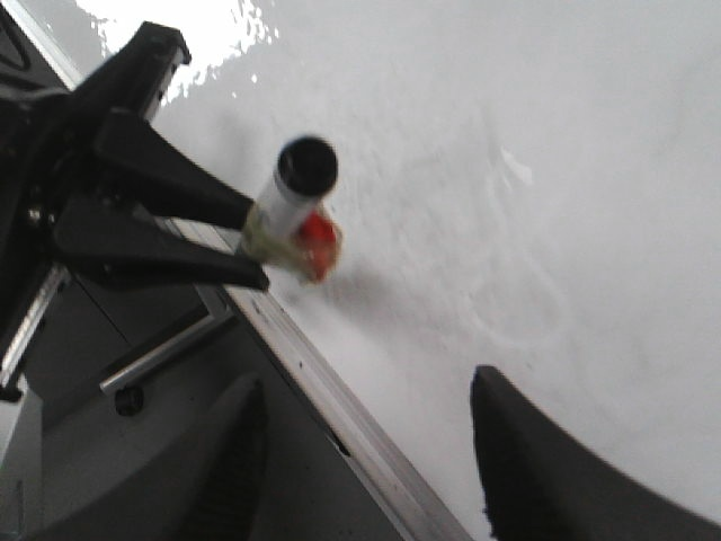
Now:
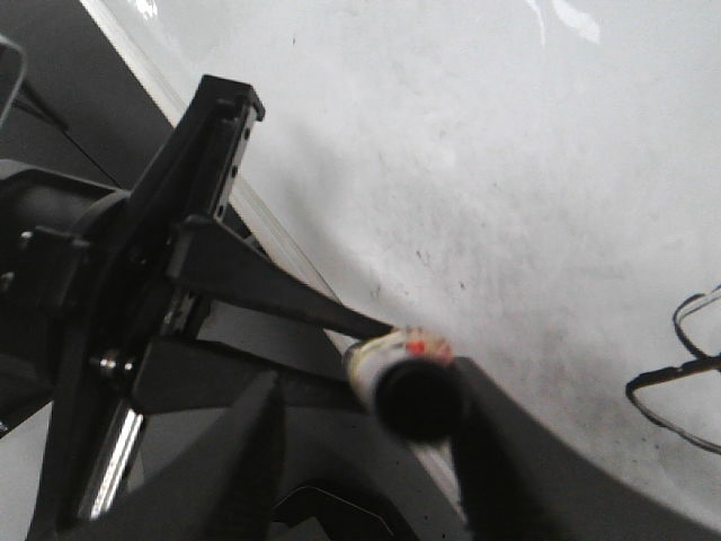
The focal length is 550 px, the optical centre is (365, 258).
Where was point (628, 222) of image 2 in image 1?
[440, 127]
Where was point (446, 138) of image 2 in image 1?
[322, 97]
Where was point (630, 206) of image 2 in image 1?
[441, 114]
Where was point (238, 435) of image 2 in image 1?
on the gripper
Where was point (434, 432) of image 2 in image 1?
moved
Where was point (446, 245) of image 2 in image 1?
hidden
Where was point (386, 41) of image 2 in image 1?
[282, 36]
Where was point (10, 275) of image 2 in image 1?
out of view
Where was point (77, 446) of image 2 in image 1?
moved
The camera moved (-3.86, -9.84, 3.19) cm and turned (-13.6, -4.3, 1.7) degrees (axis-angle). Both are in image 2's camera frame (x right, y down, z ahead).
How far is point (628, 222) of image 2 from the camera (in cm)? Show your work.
Match in image 1: (440, 127)
Lens distortion: small
Without the rotation = (440, 127) rotated by (13.6, 4.3, -1.7) degrees = (485, -28)
Shift in y = -28 - 222 = -250 px
Pixels from centre = -28 - 258 = -286 px
Depth = (focal length * move down - pixels from centre * move ahead) / shift = (550 * (-9.84) - (-286) * 3.19) / (-250) = (-5412 - (-912.34)) / (-250) = -4499.66 / (-250) = 18.0 cm
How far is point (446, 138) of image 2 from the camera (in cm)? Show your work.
Match in image 1: (322, 97)
Lens distortion: small
Without the rotation = (322, 97) rotated by (13.6, 4.3, -1.7) degrees = (354, -57)
Shift in y = -57 - 138 = -195 px
Pixels from centre = -57 - 258 = -315 px
Depth = (focal length * move down - pixels from centre * move ahead) / shift = (550 * (-9.84) - (-315) * 3.19) / (-195) = (-5412 - (-1004.85)) / (-195) = -4407.15 / (-195) = 22.6 cm
